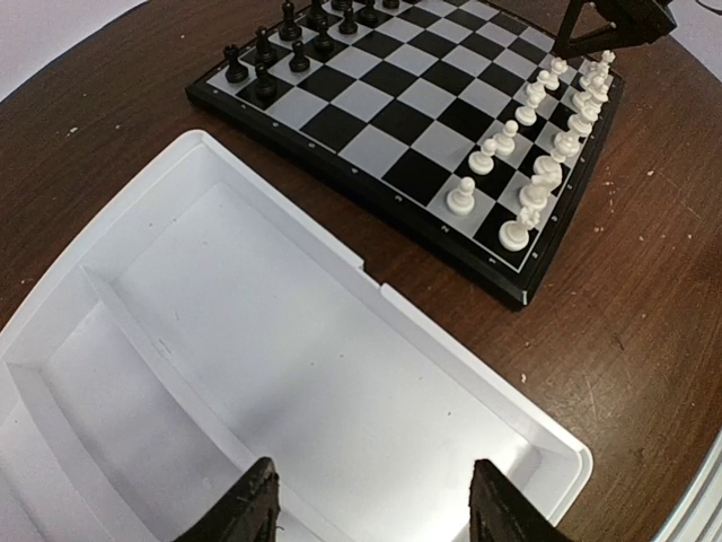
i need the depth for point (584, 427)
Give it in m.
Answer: 0.187 meters
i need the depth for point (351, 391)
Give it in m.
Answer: 0.188 meters
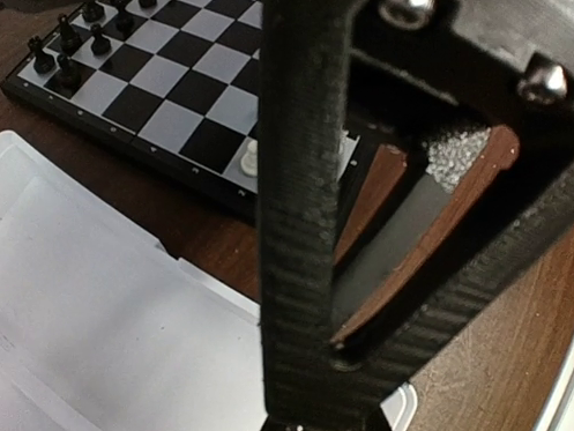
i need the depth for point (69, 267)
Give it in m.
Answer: 0.207 meters
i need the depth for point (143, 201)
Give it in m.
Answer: 0.232 meters
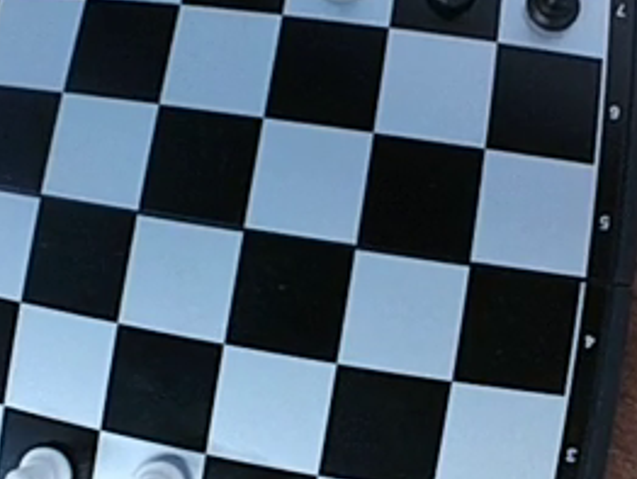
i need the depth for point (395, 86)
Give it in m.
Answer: 0.230 meters
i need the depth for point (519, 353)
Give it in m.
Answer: 0.219 meters
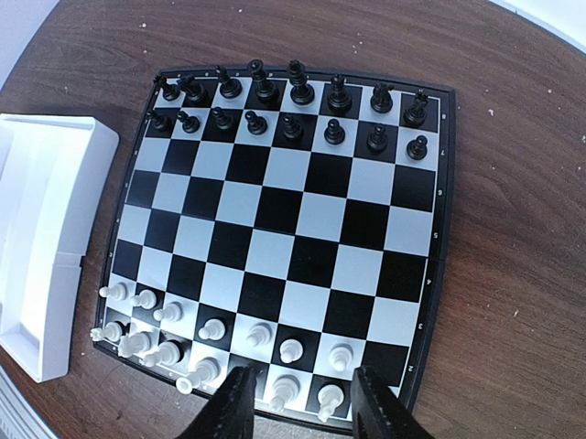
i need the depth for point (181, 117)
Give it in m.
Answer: 0.230 meters
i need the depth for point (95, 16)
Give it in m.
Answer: 0.348 meters
